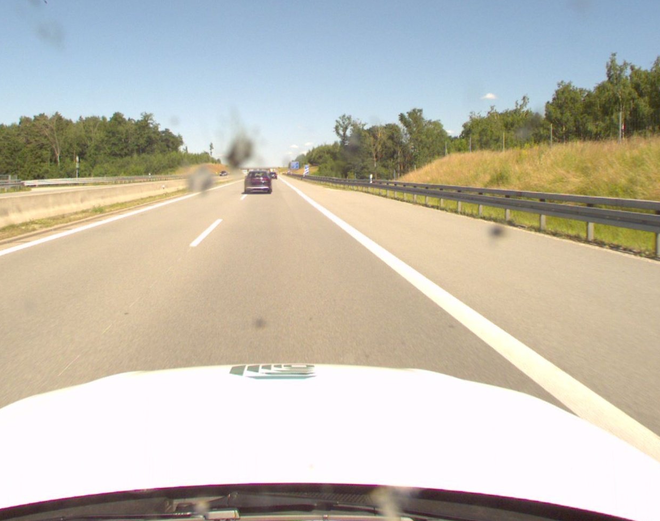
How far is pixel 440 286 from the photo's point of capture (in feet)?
23.4

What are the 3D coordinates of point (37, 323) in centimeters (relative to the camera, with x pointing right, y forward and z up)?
(-296, 508, -64)

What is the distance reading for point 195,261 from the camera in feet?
29.4

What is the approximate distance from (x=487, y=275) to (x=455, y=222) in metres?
7.79

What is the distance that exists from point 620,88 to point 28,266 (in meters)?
80.3

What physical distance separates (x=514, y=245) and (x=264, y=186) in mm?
22362

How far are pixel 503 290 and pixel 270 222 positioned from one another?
955 centimetres

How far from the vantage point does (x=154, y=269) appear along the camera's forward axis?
8026 millimetres

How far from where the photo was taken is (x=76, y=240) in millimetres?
11178

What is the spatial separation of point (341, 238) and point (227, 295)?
18.4ft

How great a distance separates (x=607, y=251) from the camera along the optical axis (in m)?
10.3

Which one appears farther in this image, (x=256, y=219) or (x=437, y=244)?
(x=256, y=219)

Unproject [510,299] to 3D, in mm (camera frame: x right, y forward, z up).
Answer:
(2035, 6497, -396)

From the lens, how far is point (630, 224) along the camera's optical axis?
10.4 m

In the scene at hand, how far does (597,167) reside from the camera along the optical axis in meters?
18.5

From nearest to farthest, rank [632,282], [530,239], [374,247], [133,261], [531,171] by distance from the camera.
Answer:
1. [632,282]
2. [133,261]
3. [374,247]
4. [530,239]
5. [531,171]

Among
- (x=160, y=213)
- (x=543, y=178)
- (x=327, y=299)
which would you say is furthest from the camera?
(x=543, y=178)

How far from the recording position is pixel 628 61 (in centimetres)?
7059

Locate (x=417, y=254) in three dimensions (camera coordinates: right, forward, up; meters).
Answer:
(1.51, 9.82, 0.15)

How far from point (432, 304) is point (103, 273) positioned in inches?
191

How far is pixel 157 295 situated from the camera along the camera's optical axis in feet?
21.3

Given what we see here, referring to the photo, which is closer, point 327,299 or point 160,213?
point 327,299

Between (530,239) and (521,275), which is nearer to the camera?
(521,275)
